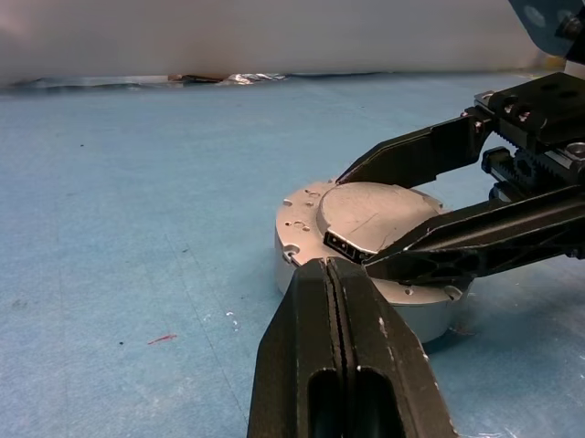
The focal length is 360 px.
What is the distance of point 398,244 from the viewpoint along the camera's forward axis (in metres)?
0.129

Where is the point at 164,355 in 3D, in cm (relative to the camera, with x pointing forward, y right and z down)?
(15.2, -5.5, 5.7)

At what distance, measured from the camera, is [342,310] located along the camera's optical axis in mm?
72

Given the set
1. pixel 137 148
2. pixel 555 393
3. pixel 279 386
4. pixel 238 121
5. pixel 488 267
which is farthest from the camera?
pixel 238 121

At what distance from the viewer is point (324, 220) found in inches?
6.05

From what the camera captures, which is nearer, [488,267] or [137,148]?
[488,267]

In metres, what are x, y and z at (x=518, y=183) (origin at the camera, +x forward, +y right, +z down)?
(0.151, 0.096, -0.017)

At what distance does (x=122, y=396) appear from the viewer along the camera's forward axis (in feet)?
0.445

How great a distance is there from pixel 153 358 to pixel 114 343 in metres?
0.020

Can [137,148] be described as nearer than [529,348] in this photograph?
No

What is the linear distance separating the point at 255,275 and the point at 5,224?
0.163 m

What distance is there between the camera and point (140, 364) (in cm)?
14.8

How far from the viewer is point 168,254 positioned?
20.9 centimetres

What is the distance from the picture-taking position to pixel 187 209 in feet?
0.825

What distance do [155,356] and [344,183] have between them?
0.380 feet

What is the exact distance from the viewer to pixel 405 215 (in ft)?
0.515

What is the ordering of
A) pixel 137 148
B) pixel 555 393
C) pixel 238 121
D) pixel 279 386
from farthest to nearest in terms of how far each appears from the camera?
pixel 238 121 → pixel 137 148 → pixel 555 393 → pixel 279 386

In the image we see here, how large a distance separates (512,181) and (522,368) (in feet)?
0.279

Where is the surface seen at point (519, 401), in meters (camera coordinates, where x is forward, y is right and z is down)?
(0.148, 0.094, 0.075)

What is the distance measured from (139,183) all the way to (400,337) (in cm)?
26.0

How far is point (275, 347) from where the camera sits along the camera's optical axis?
0.218ft

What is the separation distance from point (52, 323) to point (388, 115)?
0.452m

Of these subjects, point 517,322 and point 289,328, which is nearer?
point 289,328
